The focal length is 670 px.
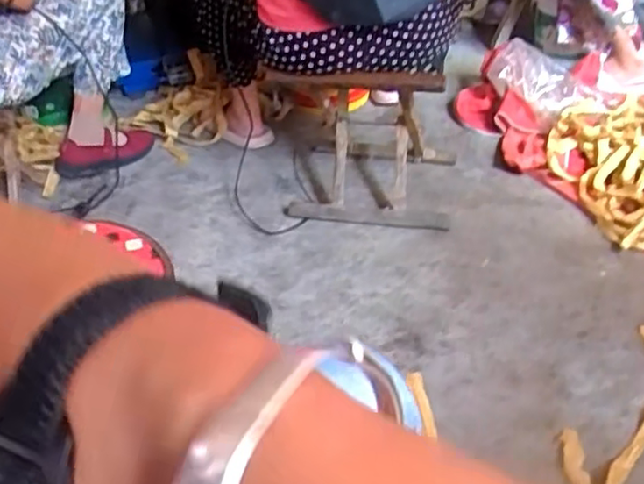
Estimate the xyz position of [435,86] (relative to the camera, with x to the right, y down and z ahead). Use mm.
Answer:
(193, -266, 1126)

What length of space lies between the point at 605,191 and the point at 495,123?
0.347 meters

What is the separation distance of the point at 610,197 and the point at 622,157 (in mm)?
131

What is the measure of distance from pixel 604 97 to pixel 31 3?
1345mm

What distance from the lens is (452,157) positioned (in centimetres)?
151.7

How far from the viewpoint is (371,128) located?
1.529m

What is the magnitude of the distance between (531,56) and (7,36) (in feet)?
4.013

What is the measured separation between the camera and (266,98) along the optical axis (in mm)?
1706

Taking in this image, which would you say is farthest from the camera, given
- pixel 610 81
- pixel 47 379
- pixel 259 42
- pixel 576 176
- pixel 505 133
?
pixel 610 81

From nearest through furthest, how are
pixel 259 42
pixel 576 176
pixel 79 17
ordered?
pixel 259 42 < pixel 79 17 < pixel 576 176

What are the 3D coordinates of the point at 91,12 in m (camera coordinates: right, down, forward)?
(-0.471, -0.469, 1.339)

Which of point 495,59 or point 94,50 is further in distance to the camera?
point 495,59

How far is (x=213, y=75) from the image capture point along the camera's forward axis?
66.27 inches

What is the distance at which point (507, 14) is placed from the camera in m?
2.087

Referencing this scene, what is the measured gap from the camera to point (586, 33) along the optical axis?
1.763 meters

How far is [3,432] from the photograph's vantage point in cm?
15.7

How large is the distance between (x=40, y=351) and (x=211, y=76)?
5.353 feet

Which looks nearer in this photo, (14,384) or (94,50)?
(14,384)

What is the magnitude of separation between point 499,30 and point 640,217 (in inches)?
40.56

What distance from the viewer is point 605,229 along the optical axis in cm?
127.9

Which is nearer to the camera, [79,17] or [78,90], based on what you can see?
[79,17]

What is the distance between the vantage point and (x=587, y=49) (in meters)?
1.794

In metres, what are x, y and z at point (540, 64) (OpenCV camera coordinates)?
(0.564, -0.459, 1.701)
